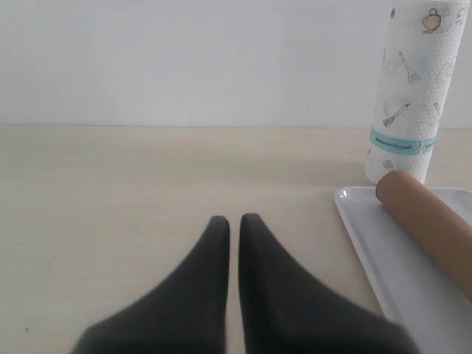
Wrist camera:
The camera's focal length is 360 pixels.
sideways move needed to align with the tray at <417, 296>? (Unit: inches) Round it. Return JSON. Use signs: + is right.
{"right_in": 7}
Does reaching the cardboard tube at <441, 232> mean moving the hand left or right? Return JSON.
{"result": "right"}
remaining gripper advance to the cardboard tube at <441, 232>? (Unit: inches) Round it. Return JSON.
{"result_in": 9}
